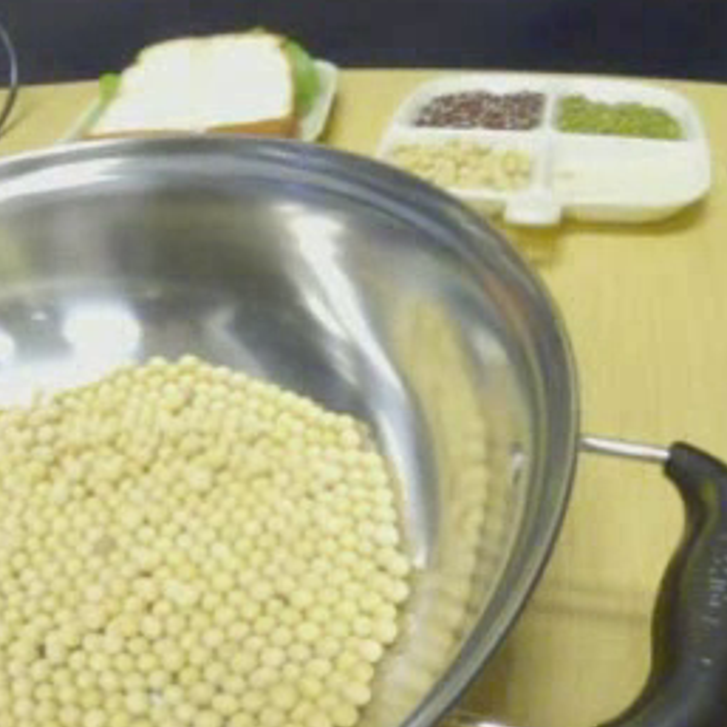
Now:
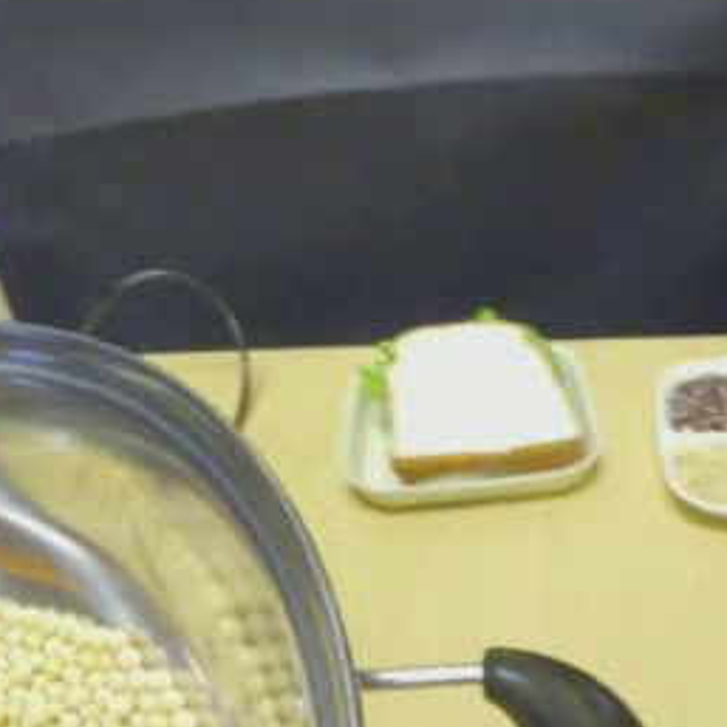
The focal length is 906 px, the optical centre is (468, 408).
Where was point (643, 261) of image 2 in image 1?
[463, 21]
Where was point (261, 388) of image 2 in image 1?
[26, 111]
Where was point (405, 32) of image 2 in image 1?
out of view
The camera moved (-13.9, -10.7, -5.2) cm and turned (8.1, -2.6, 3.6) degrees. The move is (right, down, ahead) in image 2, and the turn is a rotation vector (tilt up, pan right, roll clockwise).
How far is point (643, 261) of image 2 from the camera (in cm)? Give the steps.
Match in image 1: (463, 21)
Lens distortion: too large to triangulate
Depth by eye ≈ 74.5 cm
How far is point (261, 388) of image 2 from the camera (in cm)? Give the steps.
Match in image 1: (26, 111)
Lens distortion: too large to triangulate
Depth by eye ≈ 63.1 cm
